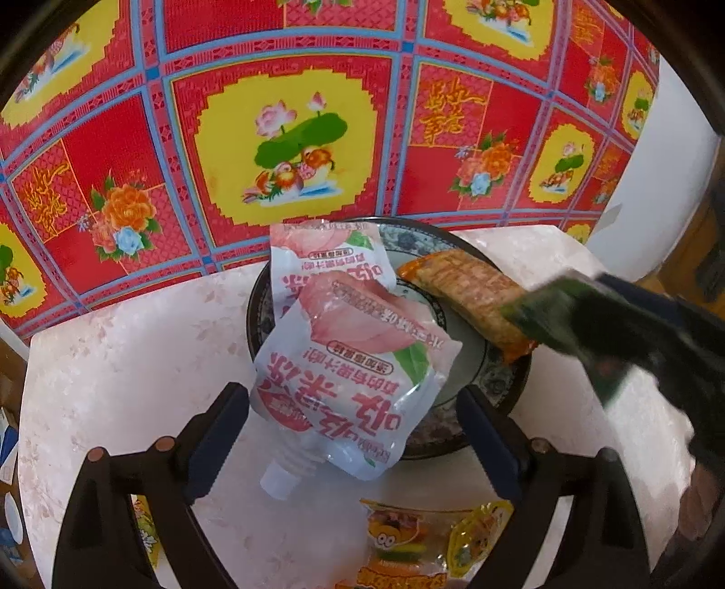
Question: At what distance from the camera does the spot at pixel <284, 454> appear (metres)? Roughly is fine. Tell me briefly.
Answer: Looking through the camera, the spot at pixel <284, 454> is about 0.10m away.

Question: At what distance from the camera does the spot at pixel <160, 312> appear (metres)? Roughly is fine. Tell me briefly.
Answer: Looking through the camera, the spot at pixel <160, 312> is about 0.17m away.

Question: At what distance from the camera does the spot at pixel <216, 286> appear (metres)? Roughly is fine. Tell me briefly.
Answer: Looking through the camera, the spot at pixel <216, 286> is about 0.19m away.

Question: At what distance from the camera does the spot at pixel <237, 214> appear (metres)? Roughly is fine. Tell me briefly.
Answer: Looking through the camera, the spot at pixel <237, 214> is about 0.17m away.

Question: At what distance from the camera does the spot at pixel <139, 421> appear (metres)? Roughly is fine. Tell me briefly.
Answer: Looking through the camera, the spot at pixel <139, 421> is about 0.12m away.

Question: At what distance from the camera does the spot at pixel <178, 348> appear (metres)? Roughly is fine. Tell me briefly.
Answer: Looking through the camera, the spot at pixel <178, 348> is about 0.15m away.

